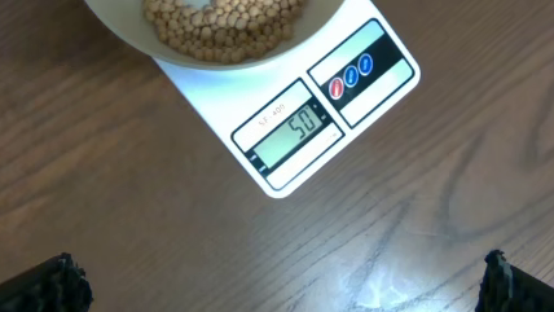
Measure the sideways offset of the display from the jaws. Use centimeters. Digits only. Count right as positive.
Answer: 1.2
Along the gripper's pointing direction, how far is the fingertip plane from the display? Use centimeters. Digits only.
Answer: 21.3
